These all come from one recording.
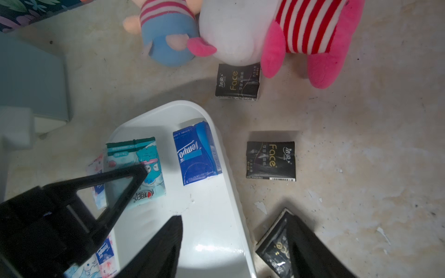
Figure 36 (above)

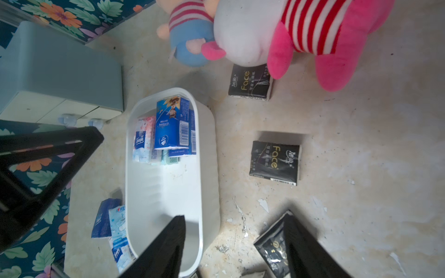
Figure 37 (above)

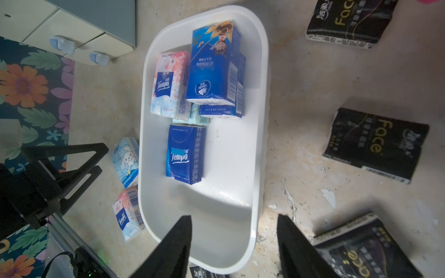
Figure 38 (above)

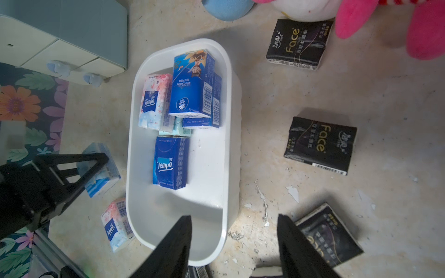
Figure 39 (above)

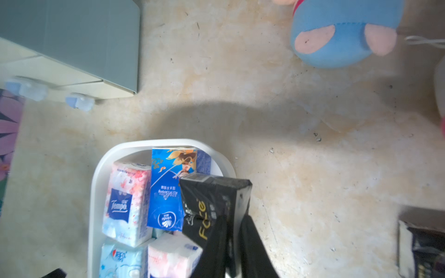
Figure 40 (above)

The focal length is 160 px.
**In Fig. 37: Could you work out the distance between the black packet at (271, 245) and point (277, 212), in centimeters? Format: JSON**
{"value_cm": 3.9}

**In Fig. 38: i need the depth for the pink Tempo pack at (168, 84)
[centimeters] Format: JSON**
{"value_cm": 18.2}

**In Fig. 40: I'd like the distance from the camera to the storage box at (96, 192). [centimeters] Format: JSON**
{"value_cm": 16.9}

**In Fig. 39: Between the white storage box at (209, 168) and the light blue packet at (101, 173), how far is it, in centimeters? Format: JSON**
{"value_cm": 17.9}

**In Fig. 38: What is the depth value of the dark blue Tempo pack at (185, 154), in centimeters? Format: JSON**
{"value_cm": 21.1}

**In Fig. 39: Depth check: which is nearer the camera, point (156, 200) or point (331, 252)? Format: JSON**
{"value": "point (331, 252)"}

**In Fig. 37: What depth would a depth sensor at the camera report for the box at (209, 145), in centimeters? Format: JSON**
{"value_cm": 24.0}

